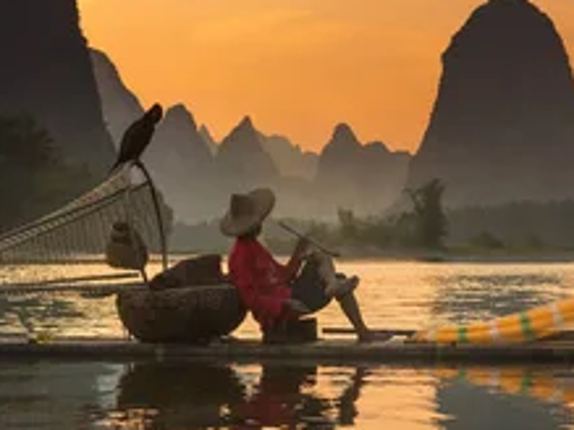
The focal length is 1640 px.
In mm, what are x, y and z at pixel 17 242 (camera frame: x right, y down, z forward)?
(-3510, 359, 21265)

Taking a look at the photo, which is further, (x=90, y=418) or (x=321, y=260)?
(x=321, y=260)

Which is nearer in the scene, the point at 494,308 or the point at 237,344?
the point at 237,344

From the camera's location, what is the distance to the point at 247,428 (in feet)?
46.9

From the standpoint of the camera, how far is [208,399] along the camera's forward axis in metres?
16.8

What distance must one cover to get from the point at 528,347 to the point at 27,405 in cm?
628

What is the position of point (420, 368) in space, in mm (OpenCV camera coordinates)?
(1602, 1839, 19620)

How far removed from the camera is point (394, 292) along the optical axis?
51.9 metres

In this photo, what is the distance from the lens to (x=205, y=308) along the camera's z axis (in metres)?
19.4

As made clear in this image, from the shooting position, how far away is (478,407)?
16.2 m

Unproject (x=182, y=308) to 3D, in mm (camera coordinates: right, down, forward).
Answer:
(-1240, 1101, 19348)

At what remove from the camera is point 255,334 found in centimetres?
3164

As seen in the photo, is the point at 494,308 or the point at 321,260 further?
the point at 494,308

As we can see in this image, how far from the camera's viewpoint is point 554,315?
20787mm

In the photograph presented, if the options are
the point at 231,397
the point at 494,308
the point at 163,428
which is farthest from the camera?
the point at 494,308

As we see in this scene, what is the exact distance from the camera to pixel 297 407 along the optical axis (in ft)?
53.1

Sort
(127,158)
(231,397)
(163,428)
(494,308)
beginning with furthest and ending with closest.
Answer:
(494,308)
(127,158)
(231,397)
(163,428)

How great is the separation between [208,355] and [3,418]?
472 centimetres

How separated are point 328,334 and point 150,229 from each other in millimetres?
2840

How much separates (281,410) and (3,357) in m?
5.48

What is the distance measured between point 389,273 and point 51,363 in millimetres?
56742

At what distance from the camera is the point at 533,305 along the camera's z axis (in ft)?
135

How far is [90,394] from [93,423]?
272 centimetres
